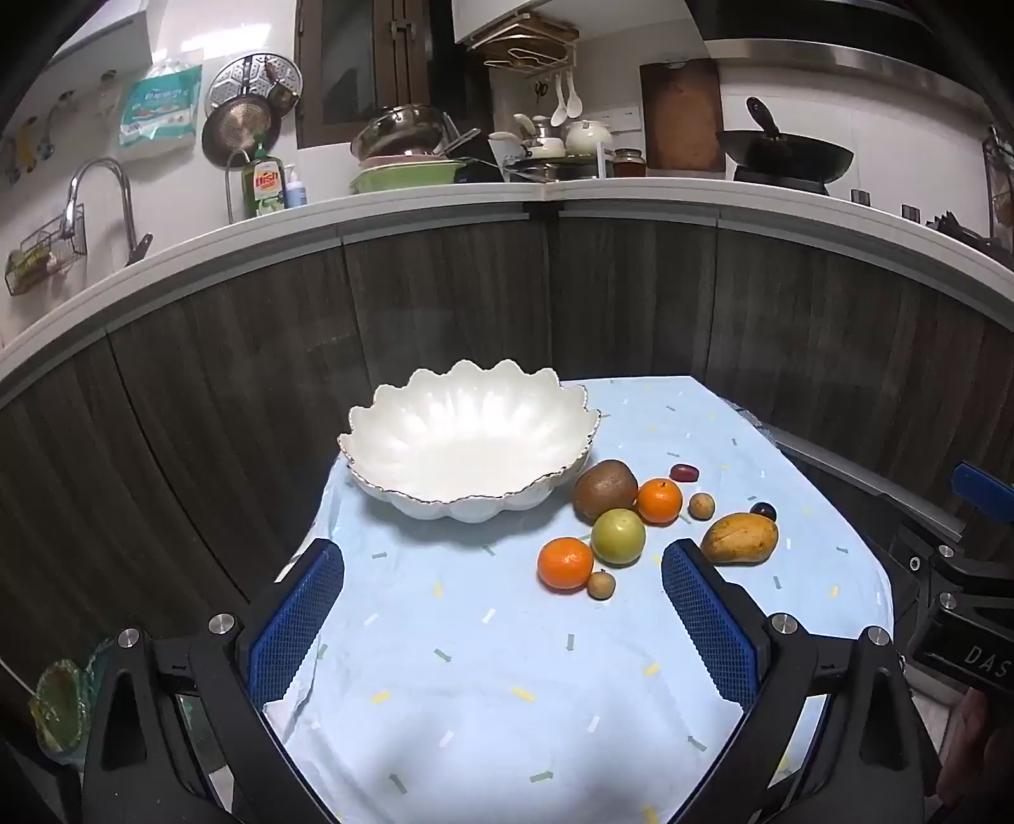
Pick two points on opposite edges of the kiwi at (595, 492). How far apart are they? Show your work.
True span ≈ 6.3 cm
Edge pixels: (573, 501), (634, 478)
Span in pixels = √((634 - 573)² + (501 - 478)²) = 65 px
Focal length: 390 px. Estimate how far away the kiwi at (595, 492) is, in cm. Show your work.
Distance = focal length · true span / span in pixels = 390 · 6.3 / 65 = 37.8 cm
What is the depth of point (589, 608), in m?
0.284
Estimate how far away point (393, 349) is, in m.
0.656
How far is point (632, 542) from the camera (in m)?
0.304
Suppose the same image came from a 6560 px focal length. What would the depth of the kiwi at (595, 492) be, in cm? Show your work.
Distance = focal length · true span / span in pixels = 6560 · 6.3 / 65 = 635.8 cm
